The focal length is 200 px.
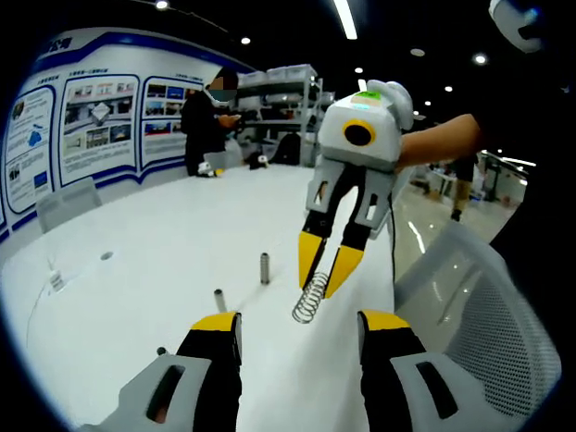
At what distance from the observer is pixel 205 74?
2108mm

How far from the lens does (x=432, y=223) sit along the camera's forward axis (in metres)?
2.468

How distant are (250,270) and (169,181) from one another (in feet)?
7.981

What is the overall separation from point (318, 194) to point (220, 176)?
1153mm

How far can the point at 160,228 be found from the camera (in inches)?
18.85

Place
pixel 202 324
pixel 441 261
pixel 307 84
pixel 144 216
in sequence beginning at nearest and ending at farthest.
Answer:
pixel 202 324 → pixel 441 261 → pixel 144 216 → pixel 307 84

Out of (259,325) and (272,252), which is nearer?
(259,325)

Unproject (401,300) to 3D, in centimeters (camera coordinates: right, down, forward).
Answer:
(19.9, 14.8, 28.0)

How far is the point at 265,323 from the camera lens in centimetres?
24.2

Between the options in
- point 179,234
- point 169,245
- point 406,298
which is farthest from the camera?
point 179,234

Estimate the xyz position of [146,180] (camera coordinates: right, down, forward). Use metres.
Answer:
(-1.684, -0.428, 1.870)

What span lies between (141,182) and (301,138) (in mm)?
1948

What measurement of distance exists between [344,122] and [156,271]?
39.4 cm

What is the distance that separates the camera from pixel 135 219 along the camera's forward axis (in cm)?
52.5

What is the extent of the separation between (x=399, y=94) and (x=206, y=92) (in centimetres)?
169.7

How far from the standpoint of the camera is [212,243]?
0.431 m

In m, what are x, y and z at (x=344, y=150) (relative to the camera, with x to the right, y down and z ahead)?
(0.051, -0.060, 0.165)

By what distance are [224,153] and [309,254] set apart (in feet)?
5.321

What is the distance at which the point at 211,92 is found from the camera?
1.312 metres

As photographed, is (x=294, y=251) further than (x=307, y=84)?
No

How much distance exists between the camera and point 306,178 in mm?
1223

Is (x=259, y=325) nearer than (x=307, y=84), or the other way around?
(x=259, y=325)

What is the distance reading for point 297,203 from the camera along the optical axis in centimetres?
73.4
